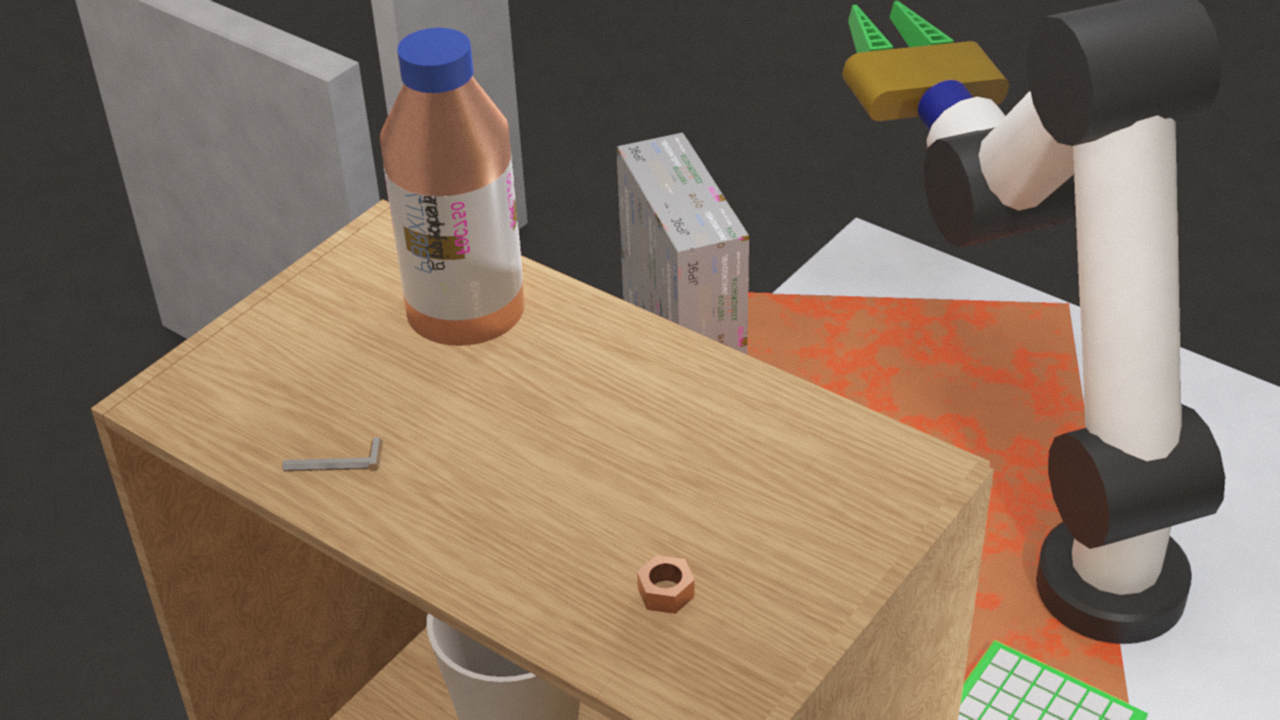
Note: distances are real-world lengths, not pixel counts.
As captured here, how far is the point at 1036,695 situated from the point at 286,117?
58.78 inches

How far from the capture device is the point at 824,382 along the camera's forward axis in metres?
1.661

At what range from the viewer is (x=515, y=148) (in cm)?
313.6

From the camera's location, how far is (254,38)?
243.9 centimetres

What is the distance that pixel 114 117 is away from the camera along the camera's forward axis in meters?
2.768

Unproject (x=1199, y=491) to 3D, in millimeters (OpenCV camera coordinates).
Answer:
(424, 100, 1334)

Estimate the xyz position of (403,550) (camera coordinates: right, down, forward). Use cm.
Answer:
(-9.3, 7.5, 69.5)

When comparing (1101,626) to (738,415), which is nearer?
(738,415)

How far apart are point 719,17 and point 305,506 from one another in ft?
10.547

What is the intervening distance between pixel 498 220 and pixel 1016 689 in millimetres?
766

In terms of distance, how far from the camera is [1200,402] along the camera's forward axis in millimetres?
1625

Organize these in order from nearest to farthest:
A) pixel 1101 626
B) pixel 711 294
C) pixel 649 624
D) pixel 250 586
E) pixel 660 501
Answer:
pixel 649 624, pixel 660 501, pixel 250 586, pixel 1101 626, pixel 711 294

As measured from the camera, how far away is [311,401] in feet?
2.506

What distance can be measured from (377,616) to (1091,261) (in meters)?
0.597

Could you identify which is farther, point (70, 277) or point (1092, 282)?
point (70, 277)

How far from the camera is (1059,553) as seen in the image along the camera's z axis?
56.73 inches

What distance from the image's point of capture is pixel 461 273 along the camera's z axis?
2.501 ft

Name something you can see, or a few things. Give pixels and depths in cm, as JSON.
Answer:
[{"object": "nut", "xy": [665, 595], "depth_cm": 66.0}, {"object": "bottle", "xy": [451, 195], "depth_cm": 73.5}]
